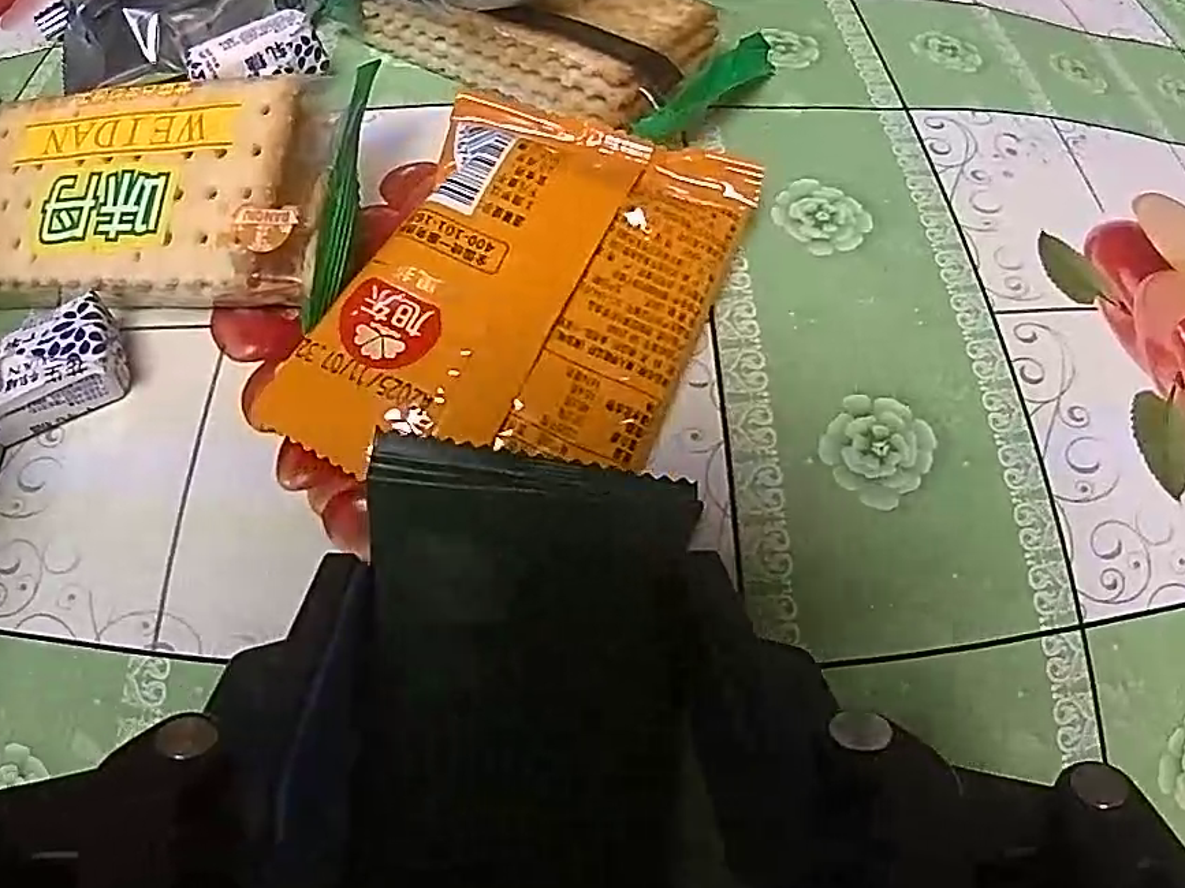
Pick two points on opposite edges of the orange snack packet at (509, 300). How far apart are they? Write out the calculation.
Physical span ~ 5.7 cm
Edges: (383, 246), (681, 374)
Span in pixels = sqrt((681 - 383)**2 + (374 - 246)**2) = 324 px
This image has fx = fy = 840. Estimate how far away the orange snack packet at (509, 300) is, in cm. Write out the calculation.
Distance from the camera = focal length * physical span / span in pixels = 840 * 5.7 / 324 = 14.8 cm
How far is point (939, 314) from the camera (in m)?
0.156
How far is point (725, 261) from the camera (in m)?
0.154
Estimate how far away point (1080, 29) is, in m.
0.223
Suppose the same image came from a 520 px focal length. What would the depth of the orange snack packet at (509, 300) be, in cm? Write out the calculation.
Distance from the camera = focal length * physical span / span in pixels = 520 * 5.7 / 324 = 9.1 cm
